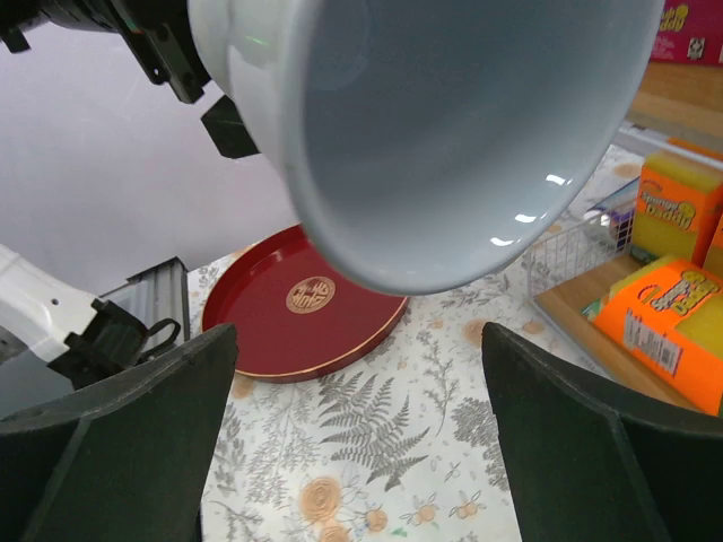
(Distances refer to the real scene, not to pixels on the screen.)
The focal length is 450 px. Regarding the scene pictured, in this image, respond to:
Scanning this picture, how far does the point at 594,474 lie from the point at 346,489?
36.8cm

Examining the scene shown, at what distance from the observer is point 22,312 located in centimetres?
40.8

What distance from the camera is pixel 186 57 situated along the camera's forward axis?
0.184m

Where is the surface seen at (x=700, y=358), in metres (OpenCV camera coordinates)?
(0.254, 0.062, 0.329)

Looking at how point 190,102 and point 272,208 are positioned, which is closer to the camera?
point 190,102

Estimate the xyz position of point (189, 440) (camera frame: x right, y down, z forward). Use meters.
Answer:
(-0.043, 0.041, 0.110)

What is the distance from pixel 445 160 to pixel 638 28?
0.049 meters

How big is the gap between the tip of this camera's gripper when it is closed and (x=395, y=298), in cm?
41.0

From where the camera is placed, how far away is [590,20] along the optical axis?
97mm

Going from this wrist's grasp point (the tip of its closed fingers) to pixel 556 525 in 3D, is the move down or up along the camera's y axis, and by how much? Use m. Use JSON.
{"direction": "down", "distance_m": 0.033}

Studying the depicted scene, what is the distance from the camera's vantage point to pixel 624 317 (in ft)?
1.273

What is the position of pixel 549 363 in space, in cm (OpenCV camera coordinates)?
(4.5, 2.1, 10.5)

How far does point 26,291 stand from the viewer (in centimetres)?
41.4

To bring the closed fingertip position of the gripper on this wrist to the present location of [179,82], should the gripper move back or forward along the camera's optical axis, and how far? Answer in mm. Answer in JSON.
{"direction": "forward", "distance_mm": 35}

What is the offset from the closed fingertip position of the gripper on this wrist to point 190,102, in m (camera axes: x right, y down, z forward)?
(-0.073, -0.095, 0.042)

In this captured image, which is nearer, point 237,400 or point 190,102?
point 190,102

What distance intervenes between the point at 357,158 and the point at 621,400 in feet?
0.252

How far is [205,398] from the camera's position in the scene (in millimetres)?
121

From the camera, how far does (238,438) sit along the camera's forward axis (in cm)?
47.5

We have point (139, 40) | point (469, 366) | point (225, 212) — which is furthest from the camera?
point (225, 212)

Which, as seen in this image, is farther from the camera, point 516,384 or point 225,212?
point 225,212

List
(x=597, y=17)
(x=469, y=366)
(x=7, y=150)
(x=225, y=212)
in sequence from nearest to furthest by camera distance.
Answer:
1. (x=597, y=17)
2. (x=469, y=366)
3. (x=7, y=150)
4. (x=225, y=212)

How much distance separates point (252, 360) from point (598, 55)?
511 millimetres

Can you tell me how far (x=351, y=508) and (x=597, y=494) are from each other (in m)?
0.358

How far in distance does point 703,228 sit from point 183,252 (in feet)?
2.407

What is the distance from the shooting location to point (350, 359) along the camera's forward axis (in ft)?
1.632

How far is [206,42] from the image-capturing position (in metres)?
0.117
